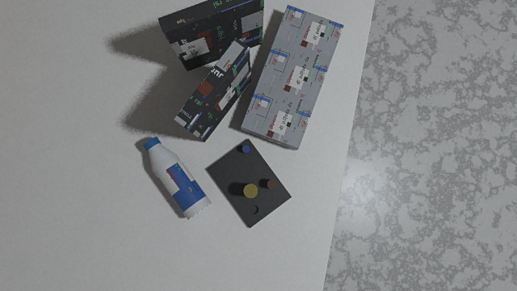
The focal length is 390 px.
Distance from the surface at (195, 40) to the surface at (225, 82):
10.2 cm
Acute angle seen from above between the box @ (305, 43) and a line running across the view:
69°
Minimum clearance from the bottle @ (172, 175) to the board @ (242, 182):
2.9 cm
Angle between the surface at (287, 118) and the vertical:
90°
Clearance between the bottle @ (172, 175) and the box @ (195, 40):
13.3 cm
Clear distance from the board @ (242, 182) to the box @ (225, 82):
4.2 cm
